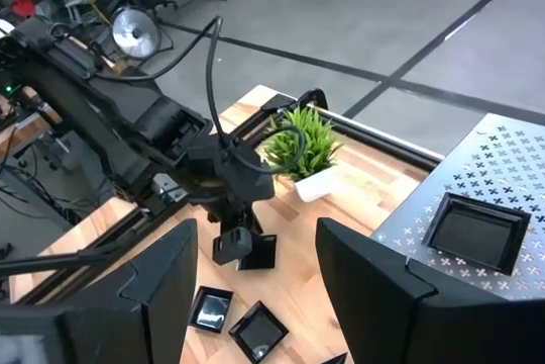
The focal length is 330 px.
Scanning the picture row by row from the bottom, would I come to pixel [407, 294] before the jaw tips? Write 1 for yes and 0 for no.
1
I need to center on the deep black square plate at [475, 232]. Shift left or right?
right
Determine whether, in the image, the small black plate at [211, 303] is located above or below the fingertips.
below
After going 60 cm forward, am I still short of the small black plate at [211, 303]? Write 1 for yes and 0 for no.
0
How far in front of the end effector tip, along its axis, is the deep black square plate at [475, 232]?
14.9 cm
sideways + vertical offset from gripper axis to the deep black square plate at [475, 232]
19.5 cm right, then 8.4 cm down
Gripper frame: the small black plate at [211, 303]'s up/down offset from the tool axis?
29.5 cm down
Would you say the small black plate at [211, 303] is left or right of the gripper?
left
